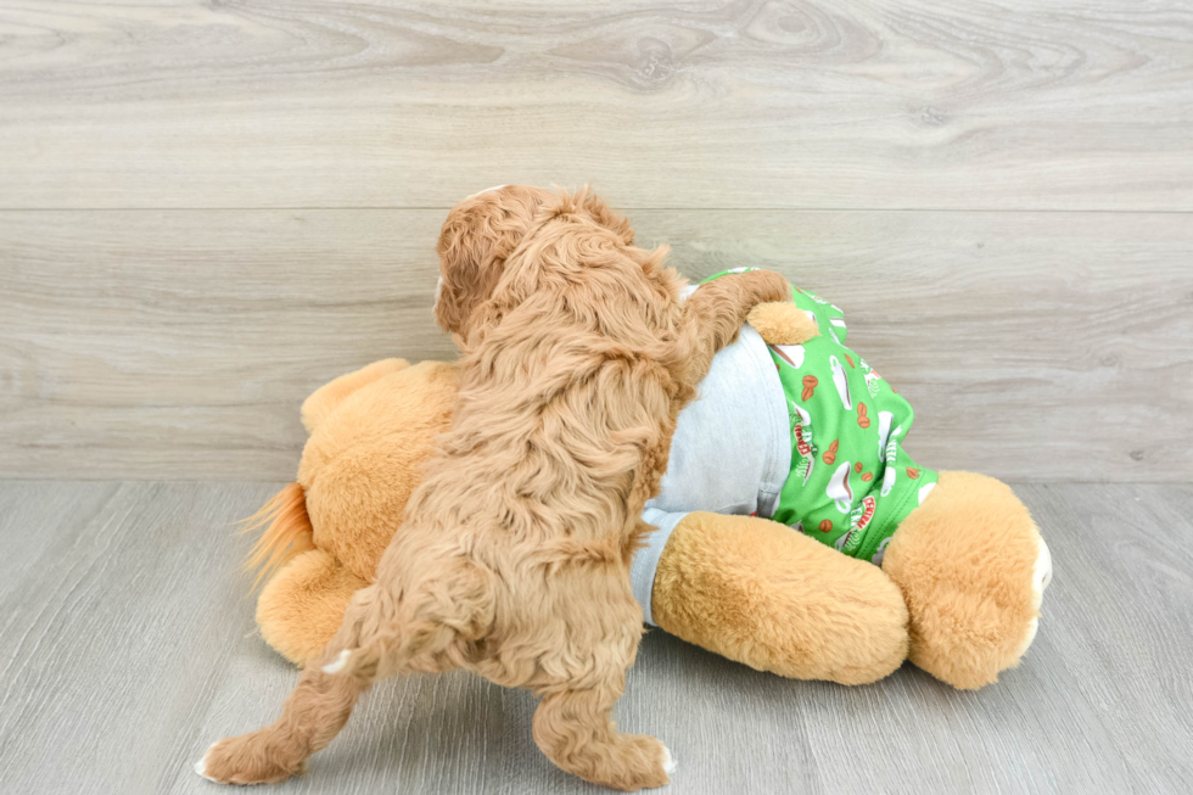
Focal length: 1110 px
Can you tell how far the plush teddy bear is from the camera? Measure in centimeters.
That's 64.9 centimeters.

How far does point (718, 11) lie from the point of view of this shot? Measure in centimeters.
Roughly 73.4 centimeters from the viewpoint.

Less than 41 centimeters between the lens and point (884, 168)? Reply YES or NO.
NO

